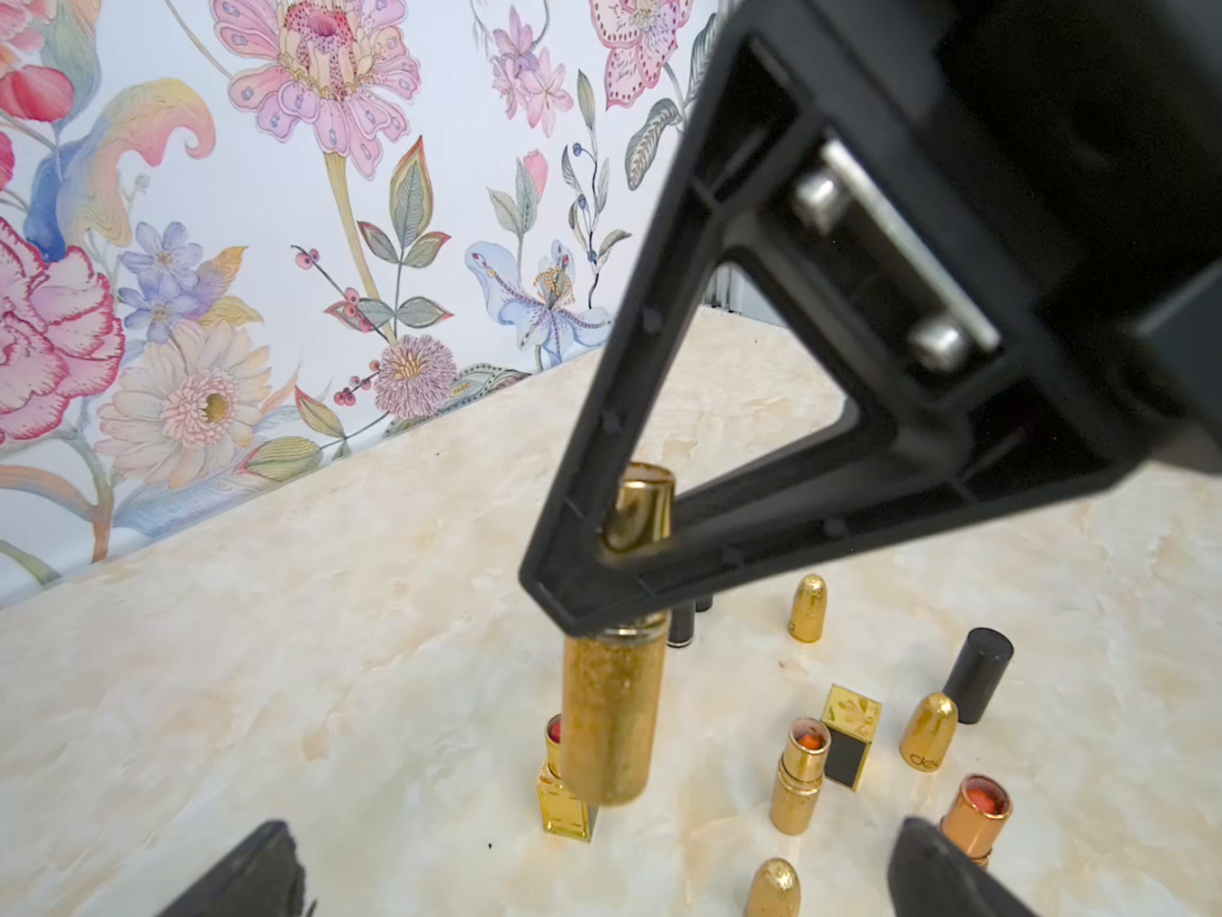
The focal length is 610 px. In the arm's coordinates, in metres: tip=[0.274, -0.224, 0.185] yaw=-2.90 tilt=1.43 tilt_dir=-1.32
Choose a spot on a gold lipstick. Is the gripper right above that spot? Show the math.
Gold lipstick: pixel (799, 780)
Where the gripper would land: below the picture
Error right in the picture ≈ 0.079 m
Error up in the picture ≈ 0.100 m
Picture right, in the arm's axes = (cos(yaw), sin(yaw)) = (cos(-2.90), sin(-2.90)) = (-0.971, -0.239)
Picture up, in the arm's axes = (-sin(yaw), cos(yaw)) = (0.239, -0.971)
Move = error right × picture right + error up × picture up = 0.079 × (-0.971, -0.239) + 0.100 × (0.239, -0.971) = (-0.053, -0.116) m
New position = tip + move = (0.274, -0.224) + (-0.053, -0.116) = (0.221, -0.340) m
Distance to move = √((-0.053)² + (-0.116)²) = 0.128 m
Lined up (within 0.02 m)? 0.128 ≥ 0.02, so no
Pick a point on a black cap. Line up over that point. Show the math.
Black cap: pixel (985, 652)
Where the gripper would land: below the picture
Error right in the picture ≈ 0.183 m
Error up in the picture ≈ 0.156 m
Picture right, in the arm's axes = (cos(yaw), sin(yaw)) = (cos(-2.90), sin(-2.90)) = (-0.971, -0.239)
Picture up, in the arm's axes = (-sin(yaw), cos(yaw)) = (0.239, -0.971)
Move = error right × picture right + error up × picture up = 0.183 × (-0.971, -0.239) + 0.156 × (0.239, -0.971) = (-0.140, -0.195) m
New position = tip + move = (0.274, -0.224) + (-0.140, -0.195) = (0.134, -0.419) m
Distance to move = √((-0.140)² + (-0.195)²) = 0.240 m
Lined up before the move (within 0.02 m)? 0.240 ≥ 0.02, so no
